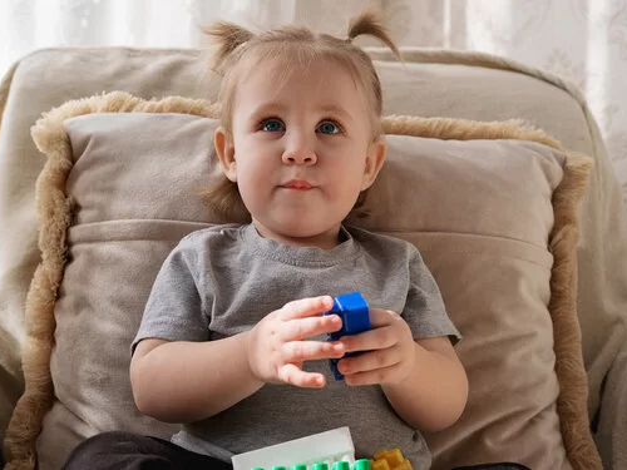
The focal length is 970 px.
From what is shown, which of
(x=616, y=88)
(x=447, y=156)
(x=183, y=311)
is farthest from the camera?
(x=616, y=88)

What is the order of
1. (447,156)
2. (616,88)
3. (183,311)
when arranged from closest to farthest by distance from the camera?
(183,311), (447,156), (616,88)

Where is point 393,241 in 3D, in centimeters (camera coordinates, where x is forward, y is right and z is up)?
(120, 10, -1)

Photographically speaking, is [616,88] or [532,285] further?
[616,88]

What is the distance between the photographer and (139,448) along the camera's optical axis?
1003mm

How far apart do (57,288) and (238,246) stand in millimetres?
251

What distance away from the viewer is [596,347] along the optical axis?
1.37 metres

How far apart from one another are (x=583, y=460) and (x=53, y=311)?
0.70m

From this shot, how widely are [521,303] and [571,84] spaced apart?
0.43m

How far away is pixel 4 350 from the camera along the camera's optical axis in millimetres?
1231

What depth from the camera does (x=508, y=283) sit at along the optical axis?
1.23 m

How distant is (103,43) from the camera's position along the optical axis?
1718mm

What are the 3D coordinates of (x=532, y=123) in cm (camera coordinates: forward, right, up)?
(142, 32, 16)

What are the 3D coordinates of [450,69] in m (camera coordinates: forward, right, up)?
(1.46, 0.21, 0.25)

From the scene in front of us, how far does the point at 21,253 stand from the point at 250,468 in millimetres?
506

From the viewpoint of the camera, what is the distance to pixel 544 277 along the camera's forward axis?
4.21 ft

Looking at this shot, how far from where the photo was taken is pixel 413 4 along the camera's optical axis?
186 cm

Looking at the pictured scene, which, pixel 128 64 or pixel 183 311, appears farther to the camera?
pixel 128 64

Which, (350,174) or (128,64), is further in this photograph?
(128,64)

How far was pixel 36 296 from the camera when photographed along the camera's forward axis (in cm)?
122

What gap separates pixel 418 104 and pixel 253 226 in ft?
1.19

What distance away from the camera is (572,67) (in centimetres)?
178

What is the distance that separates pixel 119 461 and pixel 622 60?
121cm
